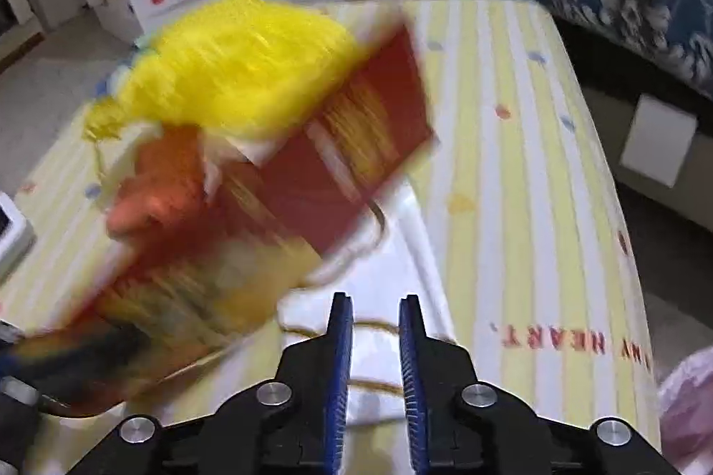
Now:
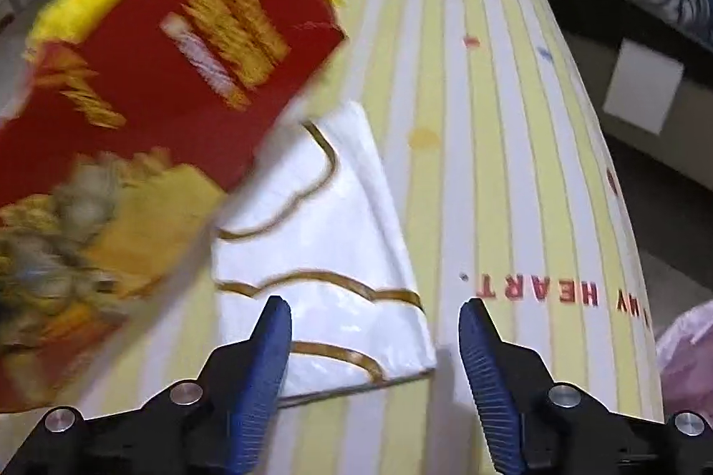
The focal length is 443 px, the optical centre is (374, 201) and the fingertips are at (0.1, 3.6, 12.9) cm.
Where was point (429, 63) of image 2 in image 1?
[465, 131]
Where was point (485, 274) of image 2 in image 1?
[511, 325]
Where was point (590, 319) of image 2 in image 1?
[597, 365]
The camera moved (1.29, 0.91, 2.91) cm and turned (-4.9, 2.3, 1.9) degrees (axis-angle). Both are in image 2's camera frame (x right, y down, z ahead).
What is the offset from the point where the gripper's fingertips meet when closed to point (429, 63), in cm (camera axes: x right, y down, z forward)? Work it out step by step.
In image 1: (465, 131)
Lens distortion: too large to triangulate
Depth by eye ≈ 23.1 cm
Right of the camera ≈ 3.0 cm
Down from the camera ≈ -7.5 cm
From the fingertips = (right, down, depth) - fingertips = (3.0, -7.5, 23.1) - (0.1, 3.6, 12.9) = (2.9, -11.1, 10.2) cm
Is that point where the fingertips would close? no
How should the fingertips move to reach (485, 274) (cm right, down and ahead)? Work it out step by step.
In image 1: (511, 325)
Lens distortion: small
Corrected for the turn = (511, 325) rotated by (4.9, -2.3, -1.9) degrees = (493, 280)
Disparity in x = 493 - 485 = 8 px, too small to triangulate
Depth by eye ≈ 15.4 cm
Right of the camera ≈ 4.0 cm
Down from the camera ≈ 2.6 cm
From the fingertips = (right, down, depth) - fingertips = (4.0, 2.6, 15.4) - (0.1, 3.6, 12.9) = (3.9, -1.0, 2.5) cm
Is that point where the fingertips would close? no
